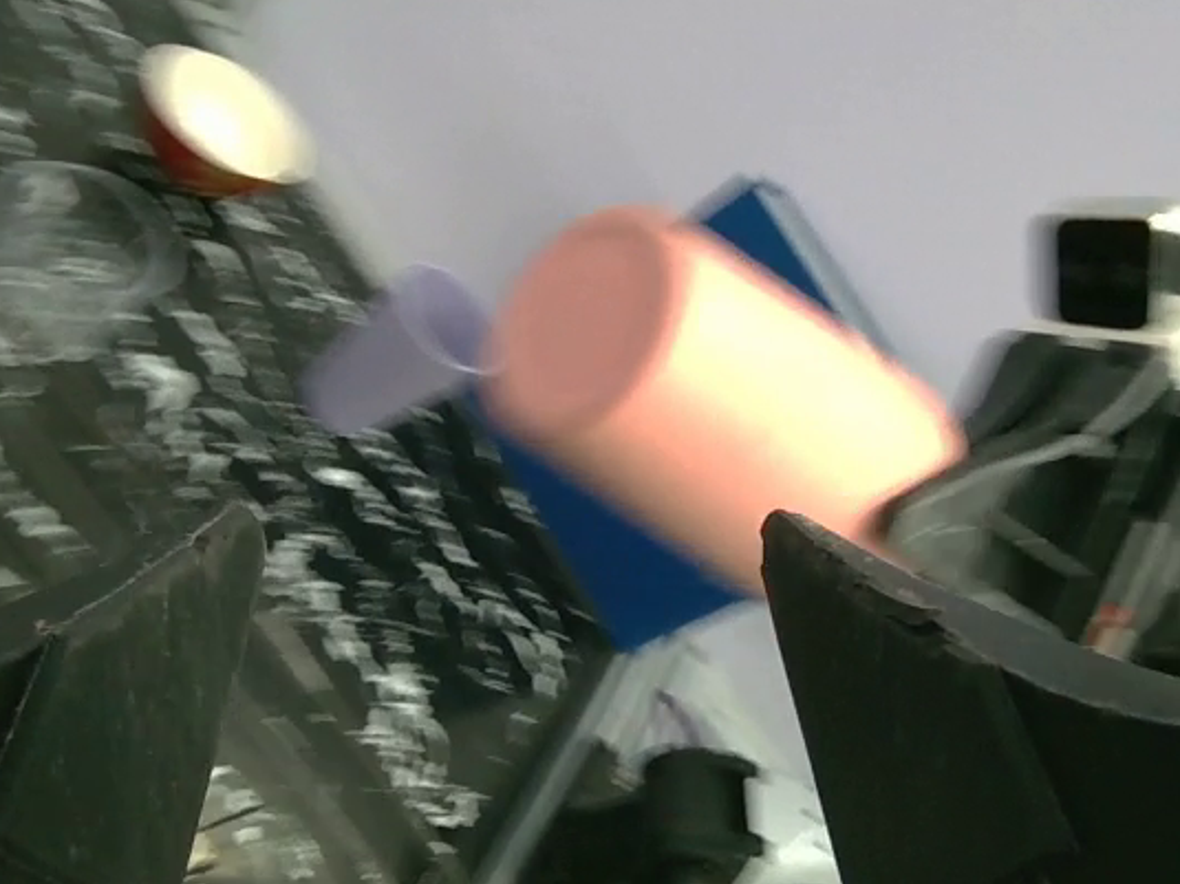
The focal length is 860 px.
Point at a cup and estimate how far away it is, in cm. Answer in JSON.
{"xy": [417, 347], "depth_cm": 55.5}
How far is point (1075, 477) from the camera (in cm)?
26.2
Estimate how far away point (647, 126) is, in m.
0.720
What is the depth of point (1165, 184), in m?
0.594
